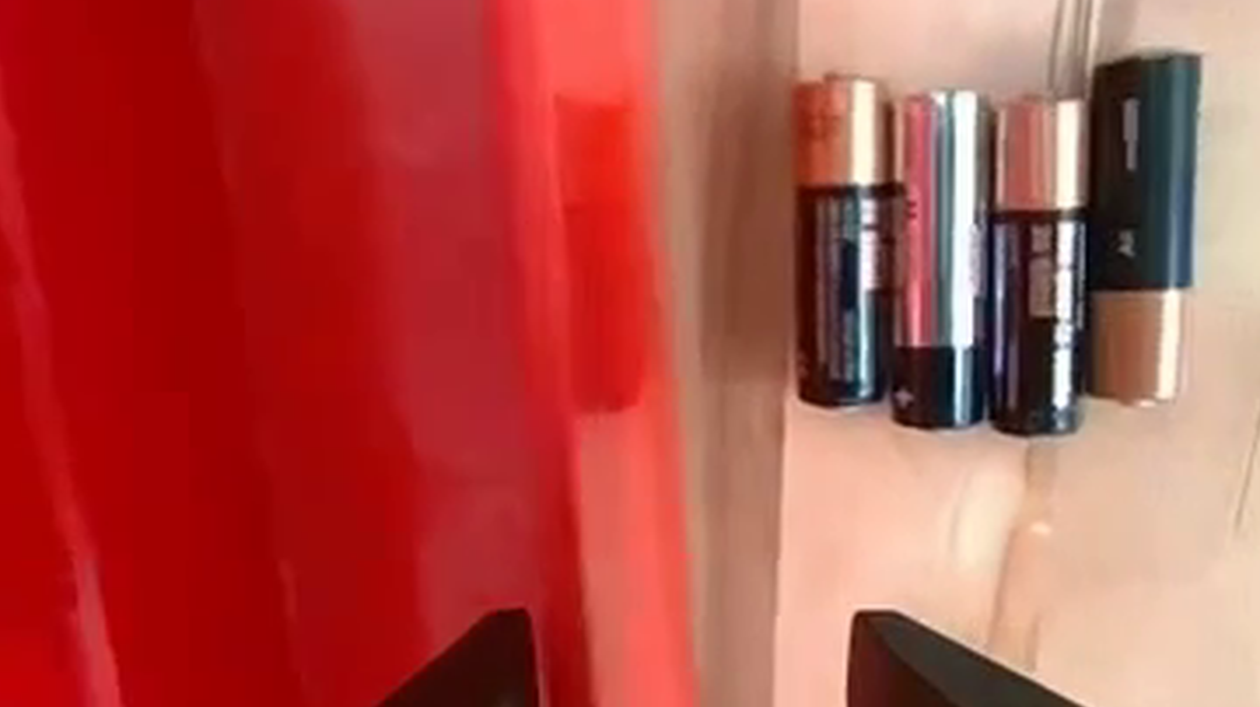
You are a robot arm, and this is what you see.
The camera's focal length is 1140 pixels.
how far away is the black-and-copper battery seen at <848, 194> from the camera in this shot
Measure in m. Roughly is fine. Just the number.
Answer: 0.17
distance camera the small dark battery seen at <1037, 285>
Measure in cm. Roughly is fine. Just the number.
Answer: 17
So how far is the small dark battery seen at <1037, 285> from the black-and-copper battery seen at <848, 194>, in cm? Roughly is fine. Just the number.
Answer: 3
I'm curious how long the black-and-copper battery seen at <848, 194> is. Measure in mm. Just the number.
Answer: 49
